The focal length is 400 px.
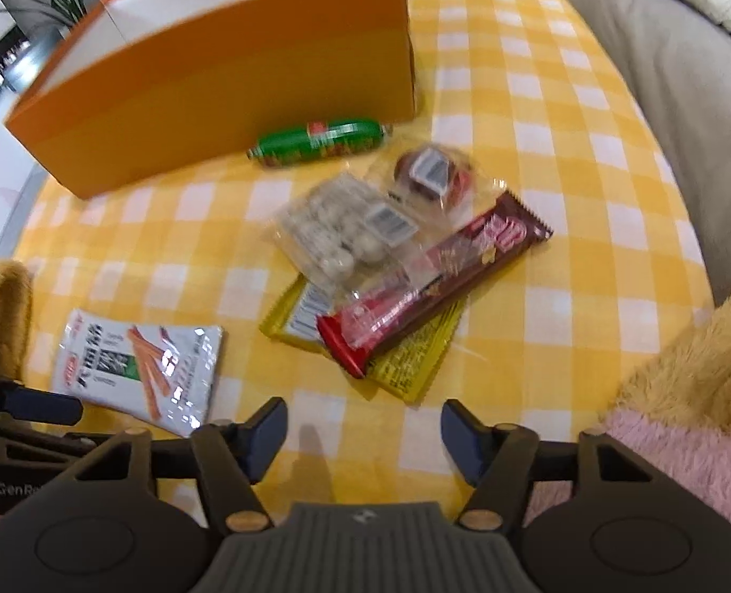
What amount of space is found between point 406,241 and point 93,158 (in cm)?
25.0

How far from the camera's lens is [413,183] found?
0.626 feet

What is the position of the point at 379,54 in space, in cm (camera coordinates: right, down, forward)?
(0.8, -14.1, 20.2)

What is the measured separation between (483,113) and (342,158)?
105 mm

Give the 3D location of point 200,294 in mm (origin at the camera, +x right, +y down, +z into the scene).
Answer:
(-99, -2, 226)

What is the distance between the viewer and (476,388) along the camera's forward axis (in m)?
0.182

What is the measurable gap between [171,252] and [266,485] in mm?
160

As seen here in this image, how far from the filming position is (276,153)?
0.243 m

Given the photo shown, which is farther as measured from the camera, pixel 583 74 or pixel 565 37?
pixel 565 37

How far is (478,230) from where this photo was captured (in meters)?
0.191

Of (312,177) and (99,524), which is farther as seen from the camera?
(312,177)

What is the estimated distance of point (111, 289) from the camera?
23.9 centimetres

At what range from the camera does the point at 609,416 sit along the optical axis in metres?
0.159

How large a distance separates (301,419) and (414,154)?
0.147 m

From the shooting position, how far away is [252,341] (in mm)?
209

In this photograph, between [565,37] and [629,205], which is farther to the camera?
[565,37]

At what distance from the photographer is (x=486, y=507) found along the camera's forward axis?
0.060 m

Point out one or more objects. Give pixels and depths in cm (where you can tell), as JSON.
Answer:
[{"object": "orange box", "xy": [223, 93], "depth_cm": 21.5}, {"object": "green sausage", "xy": [318, 143], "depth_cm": 23.8}, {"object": "yellow packet", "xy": [409, 364], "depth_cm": 18.3}, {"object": "grey sofa", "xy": [691, 71]}, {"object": "red-brown bar", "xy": [435, 284], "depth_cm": 17.4}]
